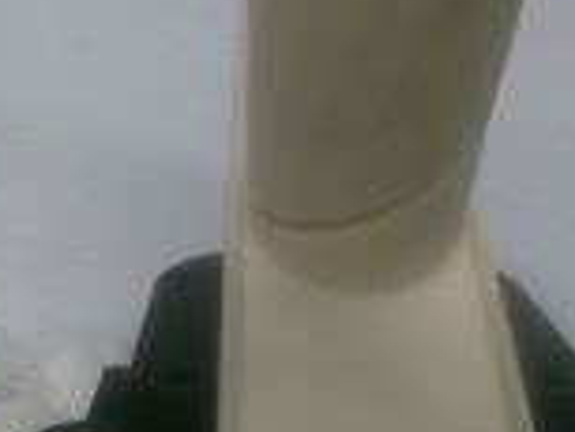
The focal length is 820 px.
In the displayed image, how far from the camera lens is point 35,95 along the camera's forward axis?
0.252 metres

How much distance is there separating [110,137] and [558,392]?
18.1 centimetres

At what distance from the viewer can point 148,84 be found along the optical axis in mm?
262

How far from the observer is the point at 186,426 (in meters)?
0.080

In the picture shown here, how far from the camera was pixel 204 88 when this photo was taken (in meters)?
0.262

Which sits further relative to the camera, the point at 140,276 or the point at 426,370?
the point at 140,276

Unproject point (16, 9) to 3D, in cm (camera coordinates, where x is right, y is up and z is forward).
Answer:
(-9.4, 7.1, 28.8)

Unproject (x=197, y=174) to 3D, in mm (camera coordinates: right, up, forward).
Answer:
(-26, 11, 231)

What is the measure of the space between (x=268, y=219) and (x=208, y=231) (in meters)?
0.122

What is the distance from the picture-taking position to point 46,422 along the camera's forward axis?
166mm

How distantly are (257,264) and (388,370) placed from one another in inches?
0.80

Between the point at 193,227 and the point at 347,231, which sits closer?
the point at 347,231

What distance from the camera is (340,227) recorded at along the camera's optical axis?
0.090 m

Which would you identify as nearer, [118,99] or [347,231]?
[347,231]

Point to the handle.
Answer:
(396, 43)

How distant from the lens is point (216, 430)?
7.9 centimetres

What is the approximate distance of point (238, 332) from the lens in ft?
0.283

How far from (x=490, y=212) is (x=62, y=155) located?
12.1 centimetres
